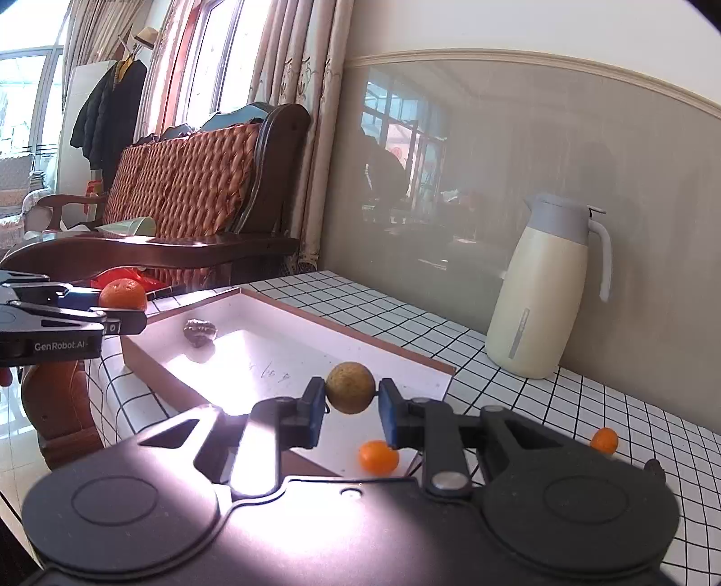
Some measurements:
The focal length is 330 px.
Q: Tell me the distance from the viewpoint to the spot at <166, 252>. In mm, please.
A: 548 millimeters
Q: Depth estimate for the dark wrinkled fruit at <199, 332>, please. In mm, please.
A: 387 millimeters
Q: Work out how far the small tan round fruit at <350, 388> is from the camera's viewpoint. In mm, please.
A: 135 millimeters
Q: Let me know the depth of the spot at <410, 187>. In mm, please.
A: 682 millimeters
